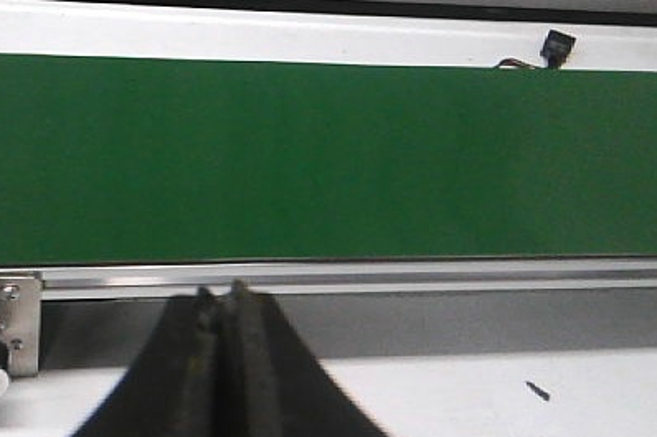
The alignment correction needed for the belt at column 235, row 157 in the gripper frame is 1.2 centimeters right and 6.6 centimeters down.
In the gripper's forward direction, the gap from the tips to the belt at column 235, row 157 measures 28.0 centimeters.
